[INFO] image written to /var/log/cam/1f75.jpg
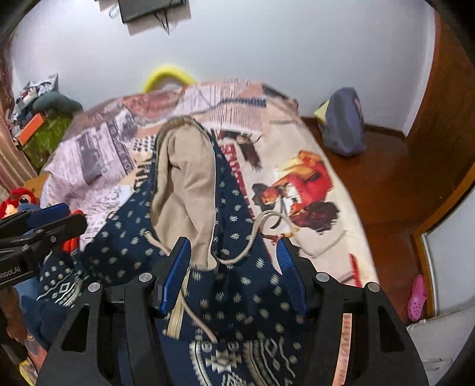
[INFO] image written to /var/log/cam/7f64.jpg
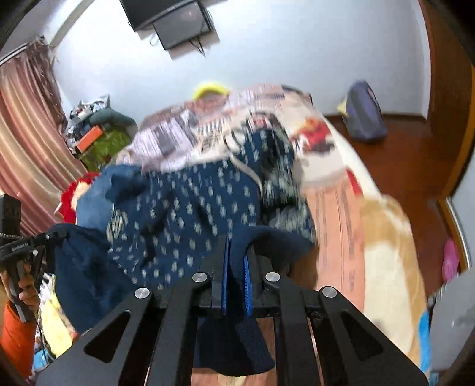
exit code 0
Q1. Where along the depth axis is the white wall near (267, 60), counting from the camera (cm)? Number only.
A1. 105.9

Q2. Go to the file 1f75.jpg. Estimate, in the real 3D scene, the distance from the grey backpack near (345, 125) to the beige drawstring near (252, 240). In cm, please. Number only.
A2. 112.4

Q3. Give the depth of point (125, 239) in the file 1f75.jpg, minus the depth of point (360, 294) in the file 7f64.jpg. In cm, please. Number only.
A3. 5.4

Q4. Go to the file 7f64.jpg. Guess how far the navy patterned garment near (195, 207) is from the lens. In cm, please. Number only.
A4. 29.3

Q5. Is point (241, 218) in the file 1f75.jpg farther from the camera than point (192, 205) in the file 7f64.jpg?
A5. No.

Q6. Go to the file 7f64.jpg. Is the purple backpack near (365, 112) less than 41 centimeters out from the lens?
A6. No.

